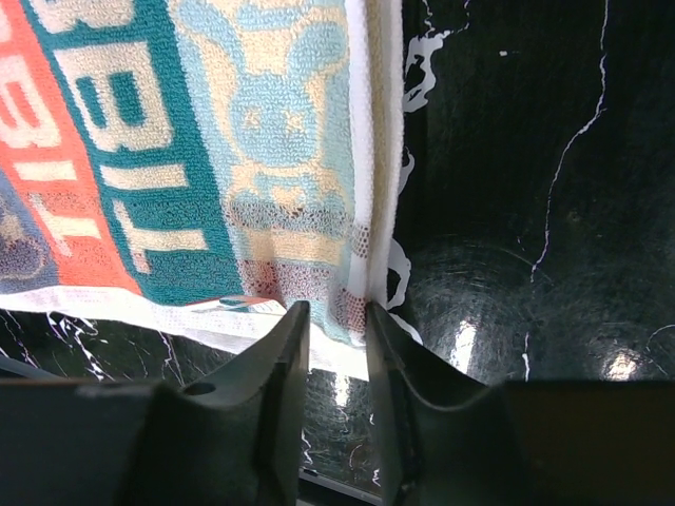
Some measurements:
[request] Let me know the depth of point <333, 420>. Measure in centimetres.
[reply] 21.9cm
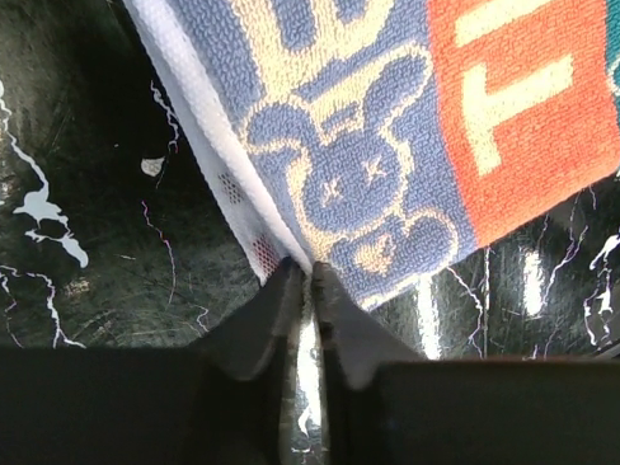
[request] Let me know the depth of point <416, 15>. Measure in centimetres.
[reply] 12.2cm
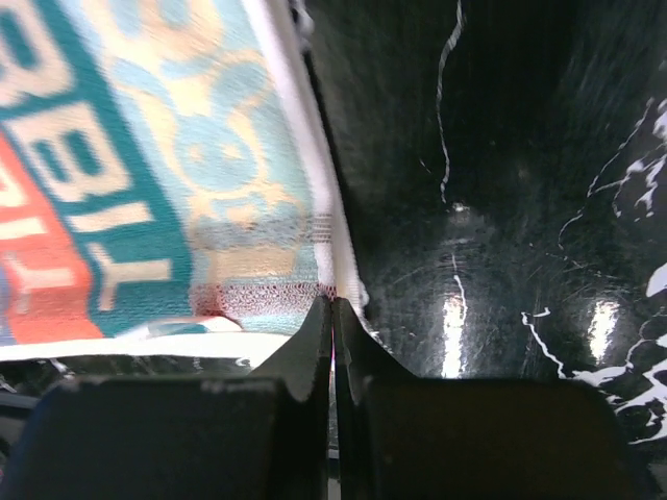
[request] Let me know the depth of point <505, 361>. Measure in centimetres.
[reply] 18.0cm
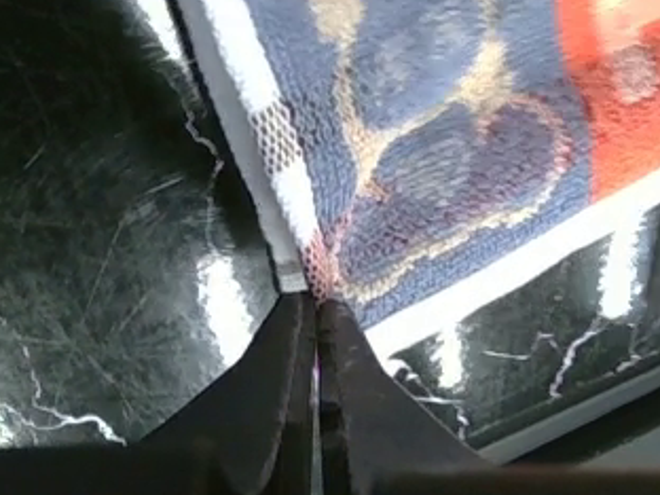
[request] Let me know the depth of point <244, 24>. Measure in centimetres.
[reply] 13.4cm
